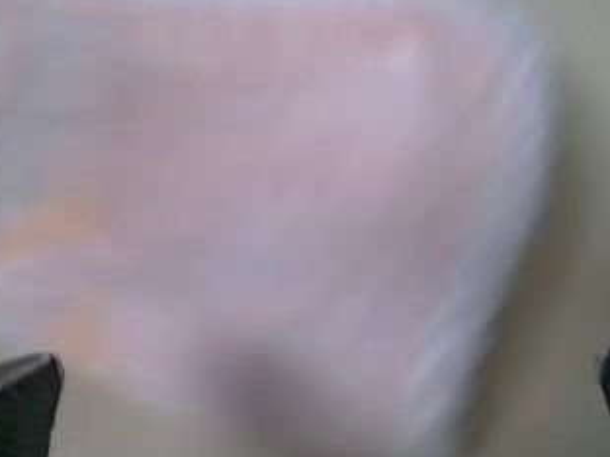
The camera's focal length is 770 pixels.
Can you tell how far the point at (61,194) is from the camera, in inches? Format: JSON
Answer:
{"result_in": 7.6}
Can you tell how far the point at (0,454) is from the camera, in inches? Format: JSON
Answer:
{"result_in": 3.0}
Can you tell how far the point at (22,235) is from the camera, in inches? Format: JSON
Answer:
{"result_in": 7.5}
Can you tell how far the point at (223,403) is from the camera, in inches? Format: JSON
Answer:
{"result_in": 5.8}
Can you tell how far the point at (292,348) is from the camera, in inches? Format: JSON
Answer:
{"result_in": 6.0}
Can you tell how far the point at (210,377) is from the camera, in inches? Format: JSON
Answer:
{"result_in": 6.0}
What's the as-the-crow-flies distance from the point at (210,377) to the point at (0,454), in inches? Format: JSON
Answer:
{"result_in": 3.0}
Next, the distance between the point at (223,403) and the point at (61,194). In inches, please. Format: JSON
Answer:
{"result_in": 3.1}
